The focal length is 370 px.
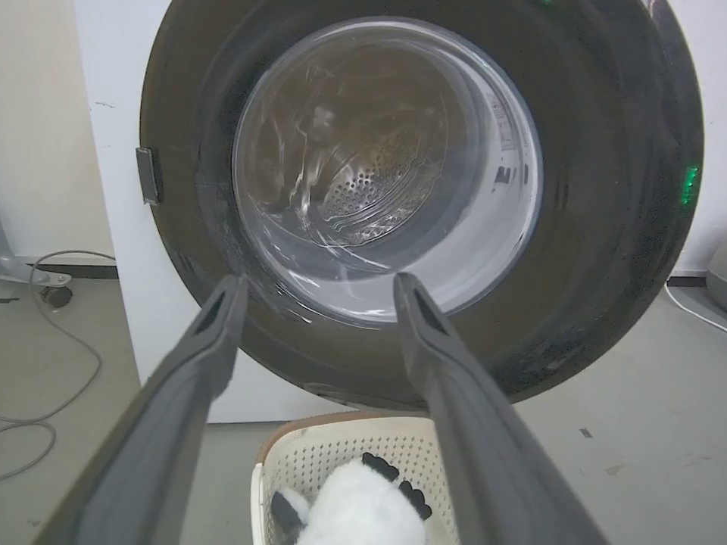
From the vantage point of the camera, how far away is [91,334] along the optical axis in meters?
0.800

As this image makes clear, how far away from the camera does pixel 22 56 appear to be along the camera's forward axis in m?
0.712

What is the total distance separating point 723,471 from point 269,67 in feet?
3.427

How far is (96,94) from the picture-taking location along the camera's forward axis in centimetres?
35.0

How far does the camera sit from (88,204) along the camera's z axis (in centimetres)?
89.8

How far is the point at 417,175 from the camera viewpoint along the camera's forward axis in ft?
1.671

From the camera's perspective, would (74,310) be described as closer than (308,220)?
No

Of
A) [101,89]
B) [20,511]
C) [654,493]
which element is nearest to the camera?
[101,89]

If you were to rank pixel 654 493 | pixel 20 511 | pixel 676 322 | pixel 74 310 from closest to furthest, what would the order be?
pixel 20 511, pixel 654 493, pixel 74 310, pixel 676 322

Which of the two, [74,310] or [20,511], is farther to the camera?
[74,310]

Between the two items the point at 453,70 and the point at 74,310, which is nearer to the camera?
the point at 453,70

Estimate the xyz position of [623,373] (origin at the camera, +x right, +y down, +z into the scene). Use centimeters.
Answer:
(63.1, 24.7, 95.0)

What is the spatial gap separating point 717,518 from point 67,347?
4.217 ft

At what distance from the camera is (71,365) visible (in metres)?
0.719

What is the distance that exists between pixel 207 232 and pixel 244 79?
6.86 inches

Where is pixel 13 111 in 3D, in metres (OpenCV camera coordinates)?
(-0.821, -0.380, 0.757)

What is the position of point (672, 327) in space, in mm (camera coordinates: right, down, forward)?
(921, 164, 1164)

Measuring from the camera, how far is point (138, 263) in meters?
0.451

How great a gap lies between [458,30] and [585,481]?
743 millimetres

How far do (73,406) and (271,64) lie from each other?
2.295ft

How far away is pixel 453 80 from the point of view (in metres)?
0.430

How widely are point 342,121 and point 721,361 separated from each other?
122.0 cm

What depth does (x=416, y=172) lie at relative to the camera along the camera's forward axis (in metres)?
0.507
